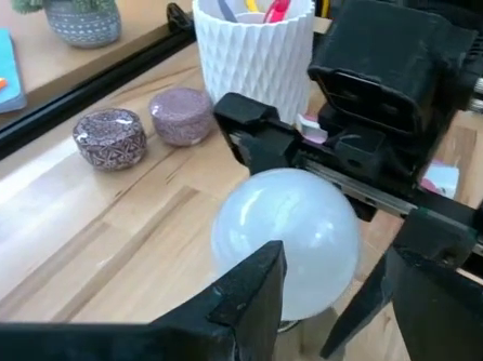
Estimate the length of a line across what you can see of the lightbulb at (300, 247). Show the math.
Actual size ≈ 5.6 cm
Edge pixels: (228, 197), (349, 281)
Size in the image = sqrt((349 - 228)^2 + (281 - 197)^2) = 147 px
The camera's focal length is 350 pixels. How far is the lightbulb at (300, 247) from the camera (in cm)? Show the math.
Depth = focal length * actual size / size in the image = 350 * 5.6 / 147 = 13.3 cm
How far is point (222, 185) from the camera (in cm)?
34.0
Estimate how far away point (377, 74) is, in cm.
13.1
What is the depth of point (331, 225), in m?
0.13
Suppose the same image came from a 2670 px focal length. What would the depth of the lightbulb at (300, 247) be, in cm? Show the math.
Depth = focal length * actual size / size in the image = 2670 * 5.6 / 147 = 101.7 cm
